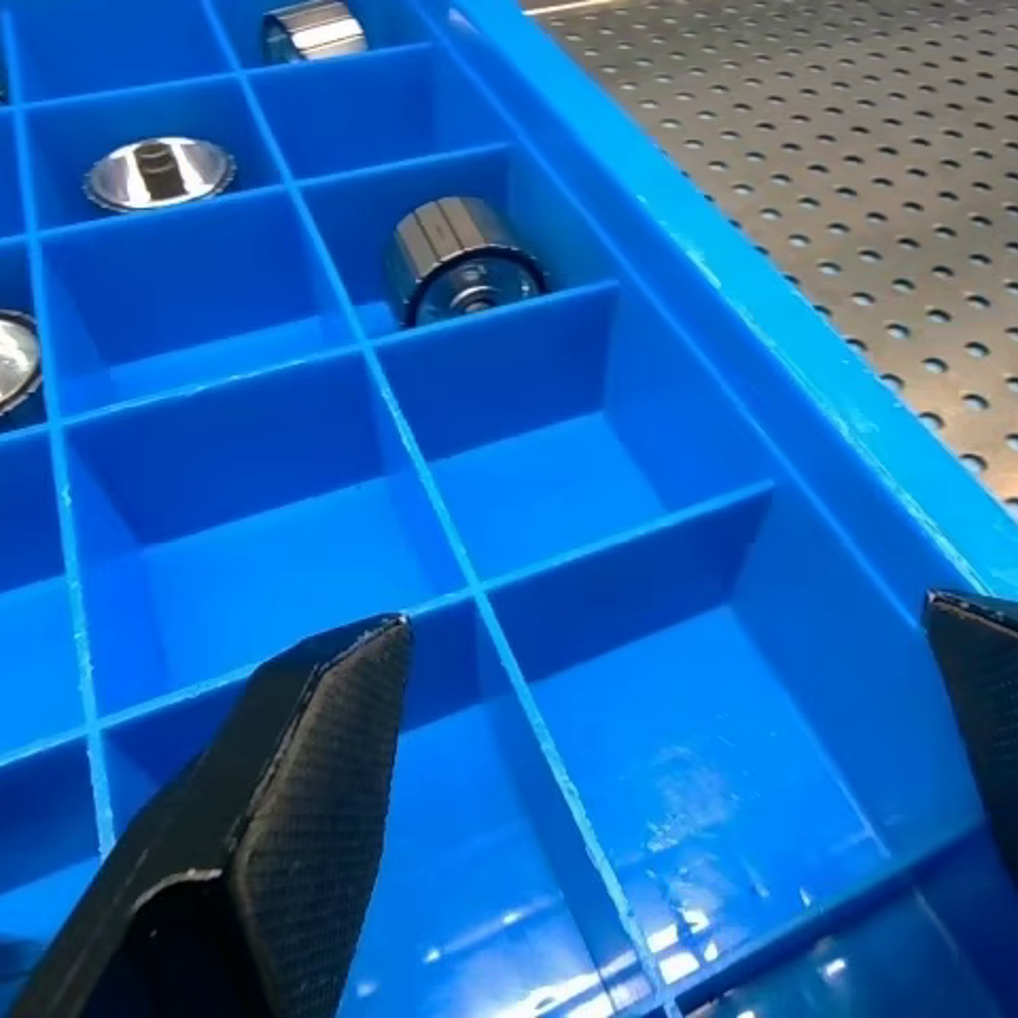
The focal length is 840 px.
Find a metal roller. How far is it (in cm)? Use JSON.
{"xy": [454, 259], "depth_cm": 17.4}
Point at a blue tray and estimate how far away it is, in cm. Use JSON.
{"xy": [662, 531], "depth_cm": 13.3}
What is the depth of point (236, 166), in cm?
21.0
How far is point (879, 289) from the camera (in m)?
0.24
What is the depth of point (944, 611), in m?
0.10
